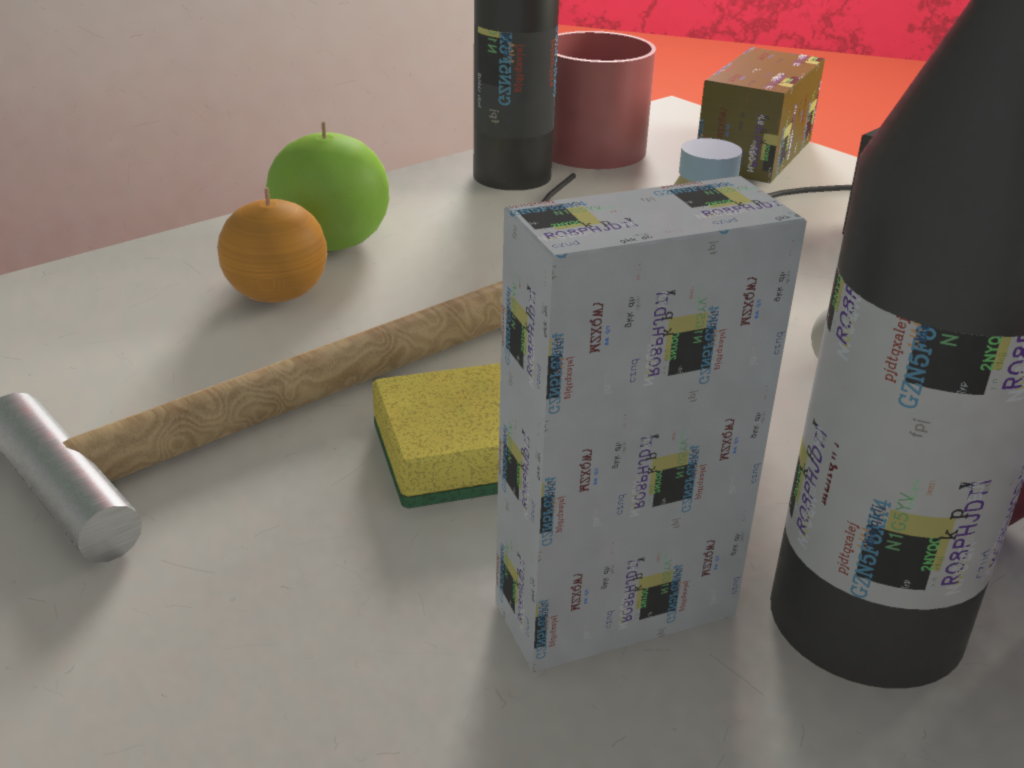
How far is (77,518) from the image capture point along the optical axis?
17.36 inches

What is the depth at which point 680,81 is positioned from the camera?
3.363 meters

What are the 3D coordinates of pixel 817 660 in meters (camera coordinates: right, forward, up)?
(0.115, 0.411, -0.105)

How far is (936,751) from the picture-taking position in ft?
1.247

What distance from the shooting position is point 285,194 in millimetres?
671

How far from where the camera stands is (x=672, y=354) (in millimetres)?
351

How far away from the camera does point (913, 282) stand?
32.6 centimetres

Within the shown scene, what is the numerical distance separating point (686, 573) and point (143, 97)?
0.689 metres

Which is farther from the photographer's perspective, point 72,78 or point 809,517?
point 72,78

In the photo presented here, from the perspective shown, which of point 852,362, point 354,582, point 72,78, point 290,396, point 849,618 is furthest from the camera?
point 72,78

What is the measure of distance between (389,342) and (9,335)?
221 mm

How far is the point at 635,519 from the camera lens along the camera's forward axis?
1.260 feet

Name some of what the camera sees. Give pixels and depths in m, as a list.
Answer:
- mug [602, 99]: 0.821 m

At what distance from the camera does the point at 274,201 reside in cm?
63.3

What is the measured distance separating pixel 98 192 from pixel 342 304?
374 mm

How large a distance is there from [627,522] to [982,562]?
0.124 m

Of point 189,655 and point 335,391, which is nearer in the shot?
point 189,655

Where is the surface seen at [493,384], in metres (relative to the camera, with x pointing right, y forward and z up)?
(-0.009, 0.528, 0.000)
